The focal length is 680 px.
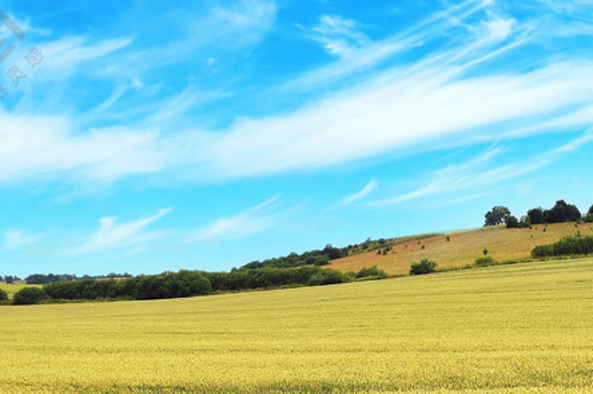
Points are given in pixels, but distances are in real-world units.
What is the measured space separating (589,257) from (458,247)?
46.8ft

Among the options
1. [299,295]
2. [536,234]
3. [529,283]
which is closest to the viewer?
[529,283]

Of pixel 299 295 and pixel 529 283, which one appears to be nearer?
pixel 529 283

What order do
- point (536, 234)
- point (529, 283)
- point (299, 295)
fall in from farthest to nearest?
point (536, 234) → point (299, 295) → point (529, 283)

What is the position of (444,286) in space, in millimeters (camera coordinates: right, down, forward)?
(9496, 5735, 42847)

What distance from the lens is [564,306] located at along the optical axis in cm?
2762

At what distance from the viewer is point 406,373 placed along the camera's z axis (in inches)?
463

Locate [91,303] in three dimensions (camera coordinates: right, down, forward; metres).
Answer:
(-18.94, 10.10, 66.78)

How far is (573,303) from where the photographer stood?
93.1 feet

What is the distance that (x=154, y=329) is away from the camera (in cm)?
3074

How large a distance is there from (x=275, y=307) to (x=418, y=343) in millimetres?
21405

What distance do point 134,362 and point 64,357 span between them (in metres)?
3.83

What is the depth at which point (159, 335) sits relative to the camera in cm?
2707

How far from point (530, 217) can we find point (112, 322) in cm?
5502

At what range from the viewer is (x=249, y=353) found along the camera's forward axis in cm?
1804

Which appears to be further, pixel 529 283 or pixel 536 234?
pixel 536 234

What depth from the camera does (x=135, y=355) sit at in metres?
18.3

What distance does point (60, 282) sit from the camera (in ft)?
269

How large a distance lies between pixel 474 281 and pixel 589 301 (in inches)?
615

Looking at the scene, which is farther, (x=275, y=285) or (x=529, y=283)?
(x=275, y=285)

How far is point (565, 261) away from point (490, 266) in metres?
6.49

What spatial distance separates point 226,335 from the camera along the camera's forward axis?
2520 centimetres

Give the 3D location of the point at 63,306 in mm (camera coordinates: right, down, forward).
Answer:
(-20553, 9859, 63899)
